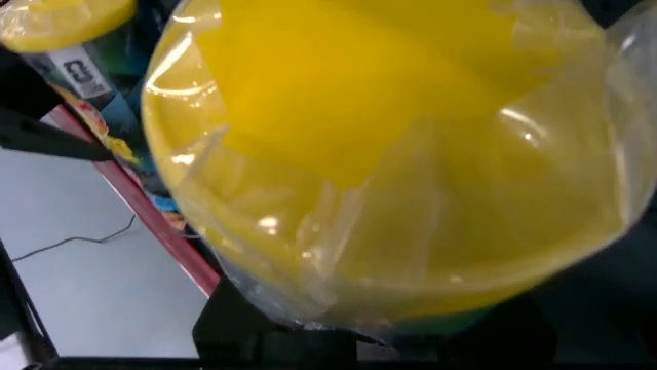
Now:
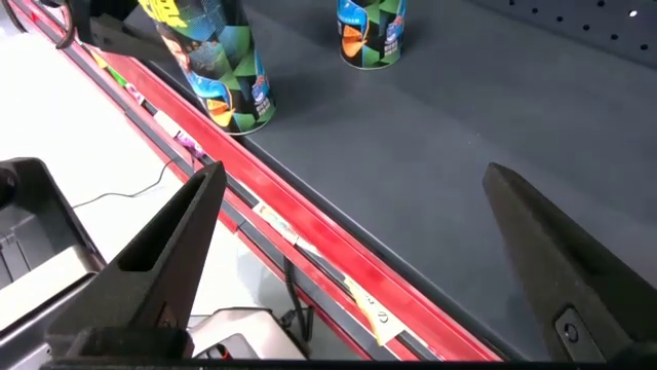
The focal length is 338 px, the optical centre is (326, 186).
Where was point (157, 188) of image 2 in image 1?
[128, 233]
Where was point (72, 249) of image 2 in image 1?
[14, 337]
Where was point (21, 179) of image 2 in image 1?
out of view
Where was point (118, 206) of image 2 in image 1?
[83, 252]
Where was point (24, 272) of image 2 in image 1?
out of view
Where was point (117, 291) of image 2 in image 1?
on the gripper
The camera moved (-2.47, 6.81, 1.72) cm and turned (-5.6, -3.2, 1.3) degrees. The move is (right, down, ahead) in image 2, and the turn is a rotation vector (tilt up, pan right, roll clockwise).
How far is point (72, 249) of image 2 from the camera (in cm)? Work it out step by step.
Same point in image 1: (14, 337)
Lens distortion: small
Corrected for the turn = (14, 337) rotated by (5.6, 3.2, -1.3) degrees = (61, 299)
Shift in y = 299 − 249 = 50 px
Pixels from centre = 299 − 186 = 113 px
Depth = (focal length × move down − pixels from centre × move ahead) ÷ shift = (338 × 6.81 − 113 × 1.72) ÷ 50 = (2301.78 − 194.36) ÷ 50 = 2107.42 ÷ 50 = 42.1 cm
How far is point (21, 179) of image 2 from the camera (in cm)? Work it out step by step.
Same point in image 1: out of view, so can't triangulate
Estimated depth ≈ 47.6 cm
